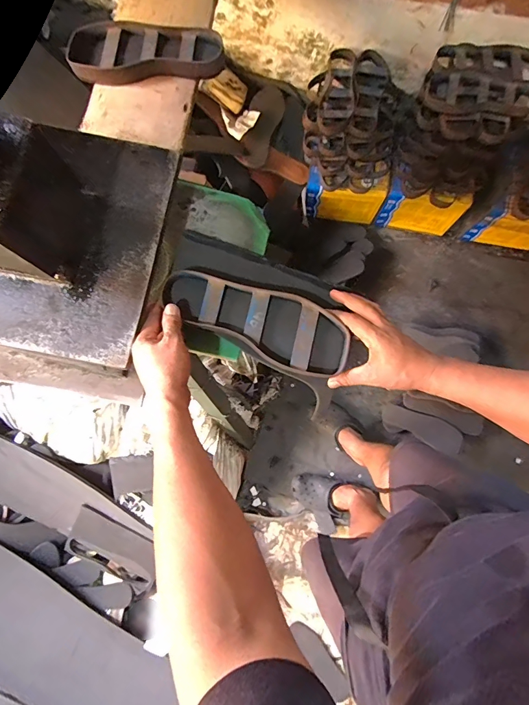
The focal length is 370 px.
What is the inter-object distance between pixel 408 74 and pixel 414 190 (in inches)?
11.55

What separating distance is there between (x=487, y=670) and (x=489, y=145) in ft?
3.564

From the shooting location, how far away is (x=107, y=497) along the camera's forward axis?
3.353 feet

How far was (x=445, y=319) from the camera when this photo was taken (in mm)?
1340

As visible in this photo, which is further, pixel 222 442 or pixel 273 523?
pixel 273 523

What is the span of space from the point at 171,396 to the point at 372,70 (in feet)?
3.431

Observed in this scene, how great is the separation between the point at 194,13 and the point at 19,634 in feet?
5.000

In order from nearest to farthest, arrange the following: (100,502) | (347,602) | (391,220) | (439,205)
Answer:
(347,602) < (100,502) < (439,205) < (391,220)

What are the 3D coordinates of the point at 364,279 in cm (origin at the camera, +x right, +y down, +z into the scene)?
(36.5, -26.8, 136.8)

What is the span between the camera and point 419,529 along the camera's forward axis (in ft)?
1.616

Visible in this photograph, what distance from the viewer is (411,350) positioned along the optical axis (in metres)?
0.460

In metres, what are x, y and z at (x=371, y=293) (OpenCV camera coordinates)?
(0.391, -0.217, 1.366)

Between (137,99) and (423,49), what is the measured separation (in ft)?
2.478

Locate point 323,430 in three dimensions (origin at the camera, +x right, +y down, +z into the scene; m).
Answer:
(0.189, 0.251, 1.199)

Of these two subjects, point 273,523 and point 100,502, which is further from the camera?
point 273,523

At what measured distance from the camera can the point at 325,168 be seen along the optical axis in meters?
1.105

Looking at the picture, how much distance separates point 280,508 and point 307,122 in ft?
3.768

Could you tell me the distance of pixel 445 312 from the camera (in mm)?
1334

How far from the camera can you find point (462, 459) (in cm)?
116.7

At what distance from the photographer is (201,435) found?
3.313ft

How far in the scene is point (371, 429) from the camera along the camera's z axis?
48.81 inches

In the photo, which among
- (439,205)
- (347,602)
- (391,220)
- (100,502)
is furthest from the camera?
(391,220)
